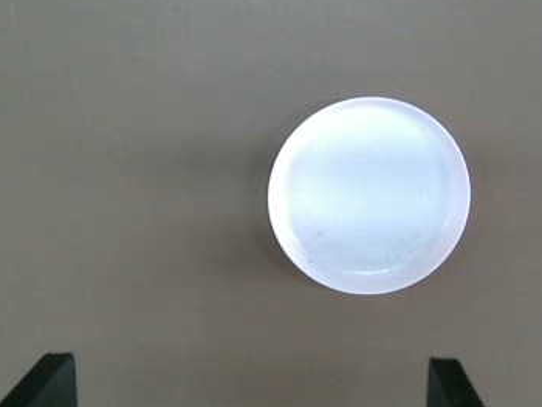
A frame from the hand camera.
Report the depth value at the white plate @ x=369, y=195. 57 cm.
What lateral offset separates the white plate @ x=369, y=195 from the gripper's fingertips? Right 8 cm.
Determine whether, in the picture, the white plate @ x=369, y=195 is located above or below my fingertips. Above.
